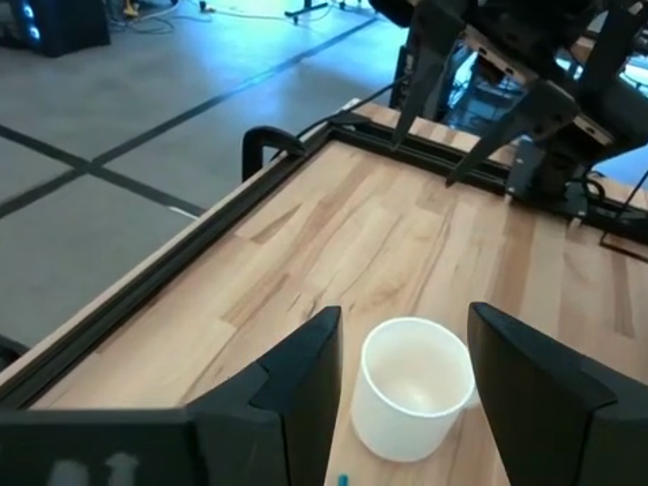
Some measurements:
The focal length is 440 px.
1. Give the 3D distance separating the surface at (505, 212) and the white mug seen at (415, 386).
0.37 m
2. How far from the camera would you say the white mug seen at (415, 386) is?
0.39 m
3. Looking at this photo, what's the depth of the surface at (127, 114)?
2.52 m
